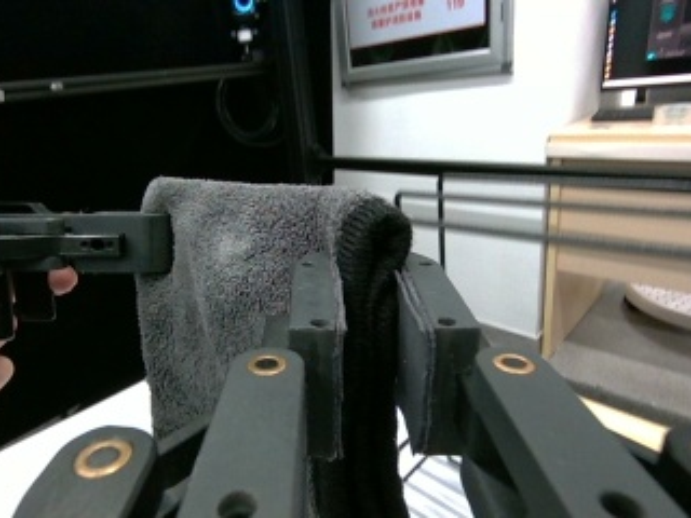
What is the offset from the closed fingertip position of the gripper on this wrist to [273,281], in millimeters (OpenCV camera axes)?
(-23, 0, 13)

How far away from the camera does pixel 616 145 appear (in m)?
1.237

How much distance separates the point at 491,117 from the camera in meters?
1.431

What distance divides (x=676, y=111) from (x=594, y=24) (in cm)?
42.1

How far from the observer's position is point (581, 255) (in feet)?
4.724

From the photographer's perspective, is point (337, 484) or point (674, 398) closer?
point (337, 484)

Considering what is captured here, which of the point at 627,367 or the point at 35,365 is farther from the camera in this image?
the point at 627,367

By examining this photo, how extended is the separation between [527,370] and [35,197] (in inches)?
53.20

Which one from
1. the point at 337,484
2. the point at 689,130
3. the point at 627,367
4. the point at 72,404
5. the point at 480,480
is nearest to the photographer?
the point at 480,480

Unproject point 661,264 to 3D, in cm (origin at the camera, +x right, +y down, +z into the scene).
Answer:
(85.5, 1.4, 130.3)

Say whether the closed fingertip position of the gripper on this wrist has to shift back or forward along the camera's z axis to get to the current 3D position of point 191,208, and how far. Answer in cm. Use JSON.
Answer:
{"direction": "forward", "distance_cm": 6.1}

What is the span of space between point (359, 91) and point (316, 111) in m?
0.227

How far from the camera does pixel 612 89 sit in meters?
1.586

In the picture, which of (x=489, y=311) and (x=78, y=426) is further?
(x=489, y=311)

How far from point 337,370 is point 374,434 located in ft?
0.085

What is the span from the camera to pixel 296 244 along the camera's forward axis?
119 mm

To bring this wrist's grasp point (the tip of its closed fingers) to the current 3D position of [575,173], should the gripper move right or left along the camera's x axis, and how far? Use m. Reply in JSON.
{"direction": "right", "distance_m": 0.488}

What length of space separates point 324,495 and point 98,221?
0.146 metres

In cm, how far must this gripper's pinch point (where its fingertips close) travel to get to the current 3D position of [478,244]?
158.7

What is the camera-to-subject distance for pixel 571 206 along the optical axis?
54.63 inches

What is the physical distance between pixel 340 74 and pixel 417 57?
32.1 cm

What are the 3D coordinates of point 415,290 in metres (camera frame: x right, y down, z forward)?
(0.014, 0.006, 0.092)

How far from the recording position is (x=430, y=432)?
0.082 meters

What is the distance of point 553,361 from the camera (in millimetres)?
1586

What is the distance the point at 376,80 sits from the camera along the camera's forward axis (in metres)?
1.644

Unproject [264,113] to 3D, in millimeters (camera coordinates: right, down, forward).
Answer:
(-279, -502, 1602)

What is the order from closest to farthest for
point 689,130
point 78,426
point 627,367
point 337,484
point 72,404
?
point 337,484 < point 78,426 < point 689,130 < point 72,404 < point 627,367
